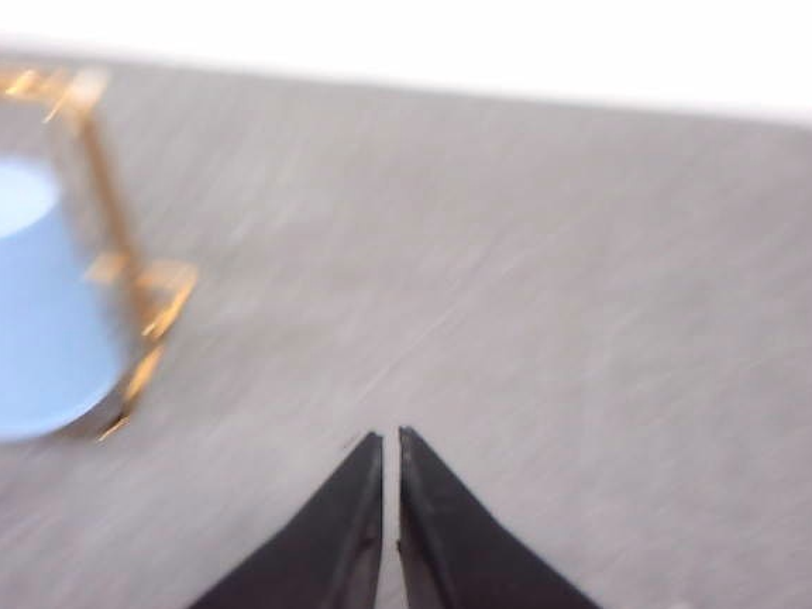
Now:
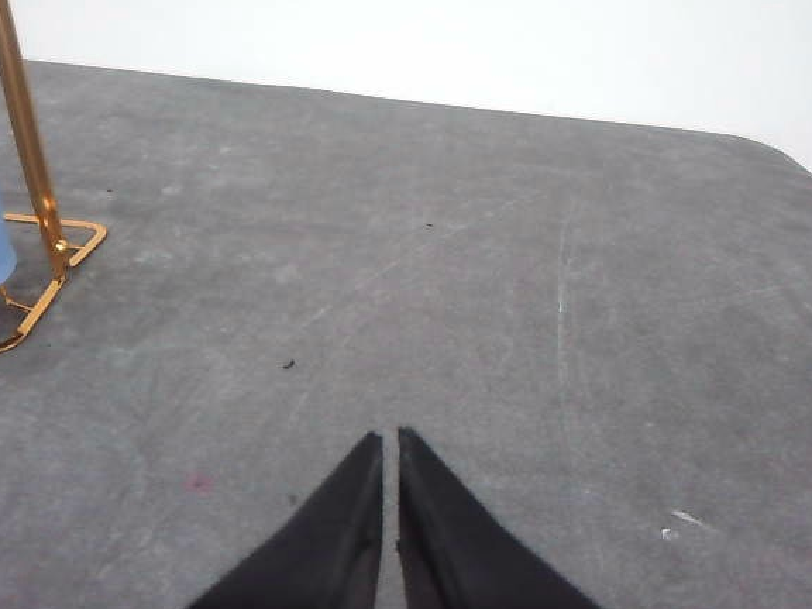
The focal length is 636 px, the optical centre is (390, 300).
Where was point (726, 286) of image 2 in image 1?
[762, 339]
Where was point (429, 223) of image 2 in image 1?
[482, 261]
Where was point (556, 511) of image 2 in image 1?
hidden
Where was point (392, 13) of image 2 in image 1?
[446, 6]
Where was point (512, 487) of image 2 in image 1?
hidden
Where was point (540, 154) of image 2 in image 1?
[593, 161]
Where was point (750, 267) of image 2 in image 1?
[791, 312]
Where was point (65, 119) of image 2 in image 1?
[136, 141]
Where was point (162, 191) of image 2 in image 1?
[230, 233]
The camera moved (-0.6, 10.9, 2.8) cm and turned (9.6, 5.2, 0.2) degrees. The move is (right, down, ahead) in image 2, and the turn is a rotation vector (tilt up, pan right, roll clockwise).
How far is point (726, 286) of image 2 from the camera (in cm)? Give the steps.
Same point in image 1: (762, 339)
Lens distortion: small
Corrected for the turn = (762, 339) rotated by (-9.6, -5.2, -0.2) degrees = (696, 442)
Shift in y = 442 − 286 = 156 px
Pixels from centre = 442 − 300 = 142 px
Depth = (focal length × move down − pixels from centre × move ahead) / shift = (636 × 10.9 − 142 × 2.8) / 156 = (6932.4 − 397.6) / 156 = 6534.8 / 156 = 41.9 cm
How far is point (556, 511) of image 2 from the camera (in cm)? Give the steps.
Same point in image 1: hidden, so can't triangulate
Depth by eye ≈ 25.5 cm
